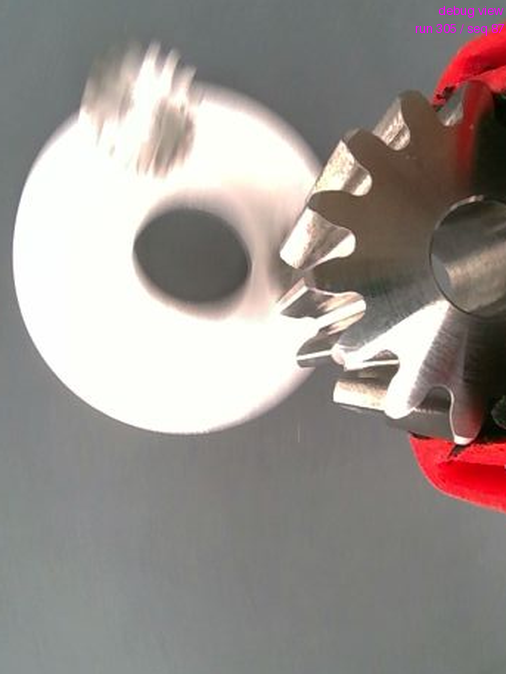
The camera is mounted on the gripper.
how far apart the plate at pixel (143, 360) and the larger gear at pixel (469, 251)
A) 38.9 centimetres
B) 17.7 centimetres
B) 17.7 centimetres

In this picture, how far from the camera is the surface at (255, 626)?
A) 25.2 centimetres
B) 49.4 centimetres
A) 25.2 centimetres

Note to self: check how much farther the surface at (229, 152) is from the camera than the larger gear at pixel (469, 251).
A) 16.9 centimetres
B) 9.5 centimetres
A) 16.9 centimetres

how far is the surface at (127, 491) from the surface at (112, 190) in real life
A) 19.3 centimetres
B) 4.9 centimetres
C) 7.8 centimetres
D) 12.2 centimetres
D) 12.2 centimetres

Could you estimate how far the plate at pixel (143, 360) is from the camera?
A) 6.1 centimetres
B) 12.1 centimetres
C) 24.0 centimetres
C) 24.0 centimetres

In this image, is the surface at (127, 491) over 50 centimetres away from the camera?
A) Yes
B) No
B) No

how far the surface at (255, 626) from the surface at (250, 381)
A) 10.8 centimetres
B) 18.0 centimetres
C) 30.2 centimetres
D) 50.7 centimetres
A) 10.8 centimetres

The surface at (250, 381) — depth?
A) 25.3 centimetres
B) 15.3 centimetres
A) 25.3 centimetres

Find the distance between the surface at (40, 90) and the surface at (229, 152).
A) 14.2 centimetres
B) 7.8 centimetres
B) 7.8 centimetres

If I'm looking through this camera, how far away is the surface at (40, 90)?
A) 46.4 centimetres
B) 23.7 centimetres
B) 23.7 centimetres

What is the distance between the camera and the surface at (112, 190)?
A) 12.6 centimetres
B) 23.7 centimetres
B) 23.7 centimetres

